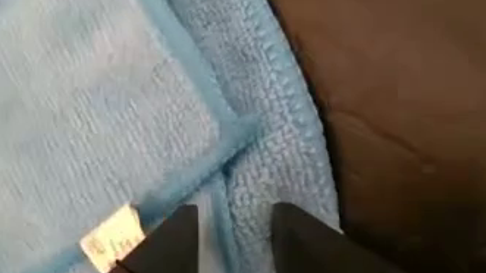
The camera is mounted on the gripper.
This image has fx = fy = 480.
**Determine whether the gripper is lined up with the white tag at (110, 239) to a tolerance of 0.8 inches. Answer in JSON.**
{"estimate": false}

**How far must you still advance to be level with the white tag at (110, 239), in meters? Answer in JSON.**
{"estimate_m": 0.020}

